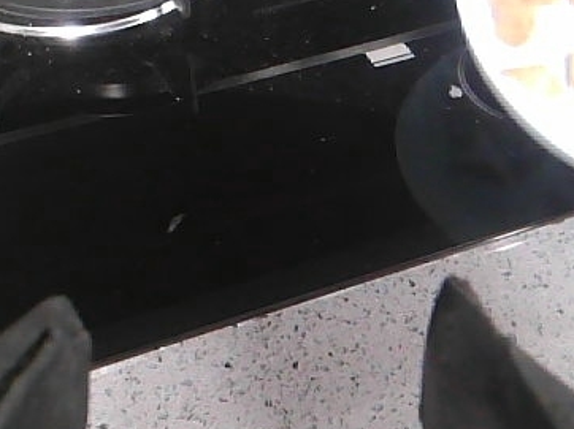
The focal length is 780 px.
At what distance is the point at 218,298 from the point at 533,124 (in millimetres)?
133

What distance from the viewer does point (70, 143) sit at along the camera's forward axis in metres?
0.326

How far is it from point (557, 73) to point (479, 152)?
48 mm

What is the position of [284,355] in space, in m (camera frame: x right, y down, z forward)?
(-0.001, 0.053, 0.292)

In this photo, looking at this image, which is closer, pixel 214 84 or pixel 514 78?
pixel 514 78

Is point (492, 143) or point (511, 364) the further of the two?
point (492, 143)

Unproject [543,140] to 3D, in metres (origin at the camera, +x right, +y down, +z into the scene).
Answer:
(0.093, -0.027, 0.283)

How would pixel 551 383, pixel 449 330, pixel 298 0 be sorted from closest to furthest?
pixel 551 383 → pixel 449 330 → pixel 298 0

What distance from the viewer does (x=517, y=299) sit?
0.308m

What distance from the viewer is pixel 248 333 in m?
0.295

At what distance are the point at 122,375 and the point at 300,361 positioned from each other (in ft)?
0.213

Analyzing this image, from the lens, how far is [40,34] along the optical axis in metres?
0.352

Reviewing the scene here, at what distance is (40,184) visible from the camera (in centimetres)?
31.5

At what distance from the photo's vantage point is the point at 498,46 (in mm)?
307

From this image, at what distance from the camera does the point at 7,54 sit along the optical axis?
34.8 cm

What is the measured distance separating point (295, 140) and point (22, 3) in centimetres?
13.9

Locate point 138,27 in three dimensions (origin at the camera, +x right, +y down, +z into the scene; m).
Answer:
(-0.070, -0.088, 0.362)

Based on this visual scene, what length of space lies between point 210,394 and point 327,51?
0.169 m

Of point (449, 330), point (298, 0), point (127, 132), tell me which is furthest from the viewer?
point (298, 0)

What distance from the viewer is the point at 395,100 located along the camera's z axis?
0.350 m

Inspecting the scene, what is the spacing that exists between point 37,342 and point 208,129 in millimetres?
243

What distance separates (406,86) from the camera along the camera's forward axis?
35.4 cm

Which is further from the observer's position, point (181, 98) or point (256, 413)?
point (181, 98)
